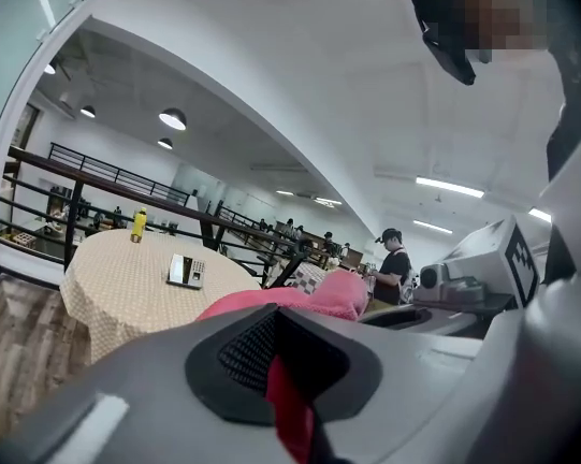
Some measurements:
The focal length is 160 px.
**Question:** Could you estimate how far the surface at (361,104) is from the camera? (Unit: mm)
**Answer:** 2474 mm

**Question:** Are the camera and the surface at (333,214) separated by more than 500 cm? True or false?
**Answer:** true

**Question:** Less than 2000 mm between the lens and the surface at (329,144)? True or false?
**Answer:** false

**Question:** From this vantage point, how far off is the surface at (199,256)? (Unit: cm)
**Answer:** 106.4 cm

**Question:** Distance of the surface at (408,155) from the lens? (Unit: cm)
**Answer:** 319.6 cm

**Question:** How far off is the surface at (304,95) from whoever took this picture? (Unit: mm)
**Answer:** 1987 mm

